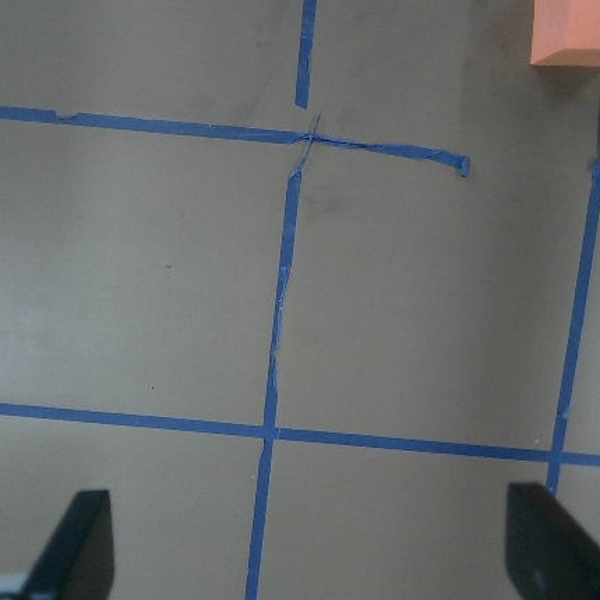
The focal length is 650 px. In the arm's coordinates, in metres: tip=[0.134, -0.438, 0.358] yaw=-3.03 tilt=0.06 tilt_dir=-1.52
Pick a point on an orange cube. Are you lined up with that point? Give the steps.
Orange cube: at (593, 7)
Where the gripper would land: (274, 321)
Error right in the image ≈ 0.219 m
Error up in the image ≈ 0.219 m
Image right, in the arm's axes = (cos(yaw), sin(yaw)) = (cos(-3.03), sin(-3.03)) = (-0.994, -0.111)
Image up, in the arm's axes = (-sin(yaw), cos(yaw)) = (0.111, -0.994)
Move = error right × image right + error up × image up = 0.219 × (-0.994, -0.111) + 0.219 × (0.111, -0.994) = (-0.193, -0.242) m
Target = tip + move = (0.134, -0.438) + (-0.193, -0.242) = (-0.059, -0.680) m
Distance to move = √((-0.193)² + (-0.242)²) = 0.310 m
Lined up (within 0.02 m)? 0.310 ≥ 0.02, so no
